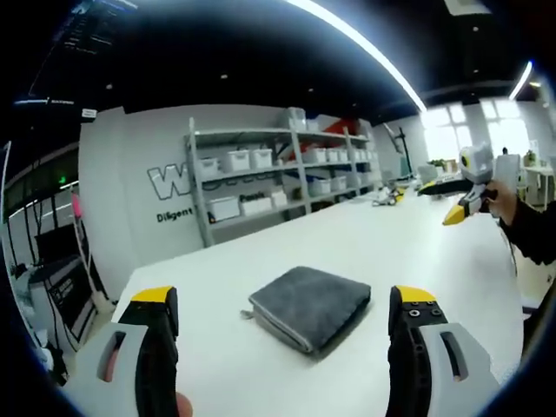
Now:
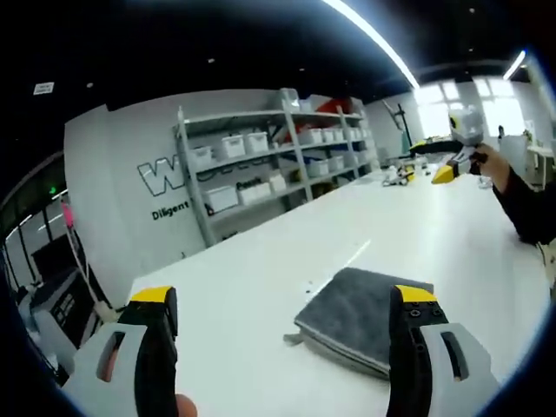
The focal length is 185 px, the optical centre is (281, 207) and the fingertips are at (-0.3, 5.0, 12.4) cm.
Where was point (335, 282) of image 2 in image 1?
[289, 274]
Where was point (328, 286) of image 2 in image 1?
[283, 276]
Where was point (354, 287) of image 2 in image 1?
[302, 278]
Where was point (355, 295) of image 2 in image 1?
[301, 284]
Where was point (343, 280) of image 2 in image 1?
[295, 273]
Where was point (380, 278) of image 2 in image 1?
[324, 275]
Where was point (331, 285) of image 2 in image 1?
[285, 276]
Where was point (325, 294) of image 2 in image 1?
[278, 282]
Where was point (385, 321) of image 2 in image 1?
[316, 305]
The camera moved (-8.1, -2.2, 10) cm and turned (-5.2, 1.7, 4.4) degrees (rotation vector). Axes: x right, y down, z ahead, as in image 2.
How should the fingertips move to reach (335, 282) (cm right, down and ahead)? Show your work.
Match in image 1: (289, 274)
Lens distortion: too large to triangulate
Estimated depth ≈ 30.1 cm
Right of the camera ≈ 9.8 cm
Down from the camera ≈ 13.4 cm
Offset = (right, down, depth) - fingertips = (9.8, 13.4, 30.1) - (-0.3, 5.0, 12.4) = (10.1, 8.4, 17.7) cm
Would closing now pinch that exact spot? no
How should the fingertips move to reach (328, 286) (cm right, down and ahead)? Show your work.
Match in image 1: (283, 276)
Lens distortion: too large to triangulate
Estimated depth ≈ 29.9 cm
Right of the camera ≈ 8.4 cm
Down from the camera ≈ 13.9 cm
Offset = (right, down, depth) - fingertips = (8.4, 13.9, 29.9) - (-0.3, 5.0, 12.4) = (8.7, 8.9, 17.5) cm
Would closing now pinch that exact spot? no
